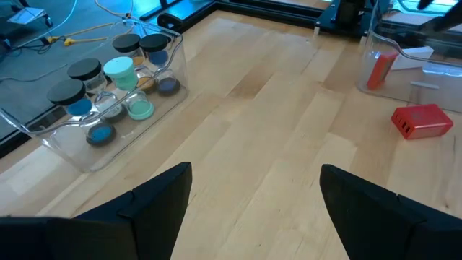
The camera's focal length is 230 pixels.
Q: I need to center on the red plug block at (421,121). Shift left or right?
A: The answer is right.
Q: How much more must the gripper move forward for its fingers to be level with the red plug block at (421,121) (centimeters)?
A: 22.2 centimeters forward.
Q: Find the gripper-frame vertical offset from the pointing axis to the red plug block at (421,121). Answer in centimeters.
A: Move 4.4 centimeters down.
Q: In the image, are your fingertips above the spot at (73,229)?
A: Yes.
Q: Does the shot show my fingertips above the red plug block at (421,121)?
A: No.
